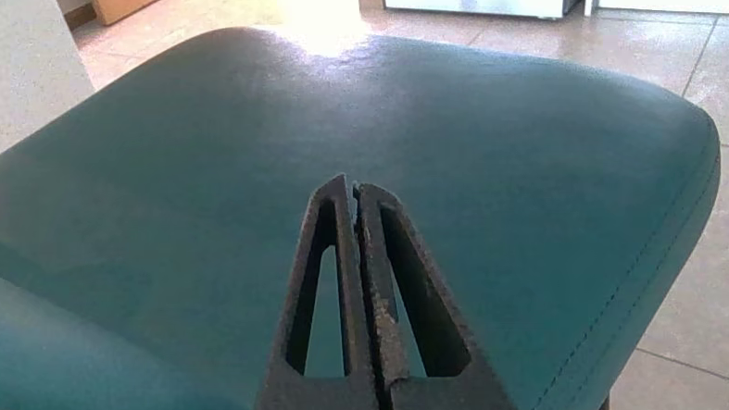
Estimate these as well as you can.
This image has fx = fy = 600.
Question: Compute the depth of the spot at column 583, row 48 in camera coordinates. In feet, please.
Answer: 5.5 feet.

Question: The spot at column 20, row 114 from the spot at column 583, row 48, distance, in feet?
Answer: 4.7 feet.

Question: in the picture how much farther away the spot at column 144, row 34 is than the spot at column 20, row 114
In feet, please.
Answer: 3.5 feet.

